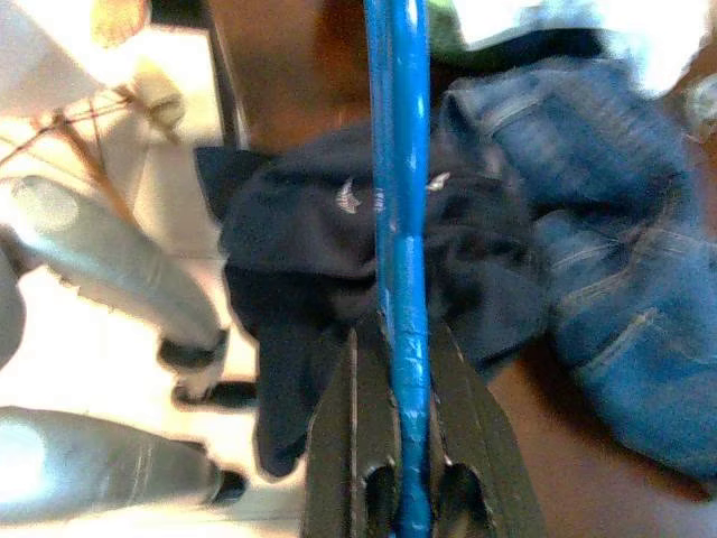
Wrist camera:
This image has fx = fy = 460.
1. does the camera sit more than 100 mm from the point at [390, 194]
No.
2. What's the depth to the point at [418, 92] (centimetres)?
7.2 cm.
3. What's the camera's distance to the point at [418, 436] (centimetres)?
7.3 cm.
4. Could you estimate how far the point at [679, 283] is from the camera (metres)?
0.279 m.
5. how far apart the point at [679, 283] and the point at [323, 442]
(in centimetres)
29.3 cm.
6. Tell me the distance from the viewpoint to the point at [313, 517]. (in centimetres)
6.1 cm.
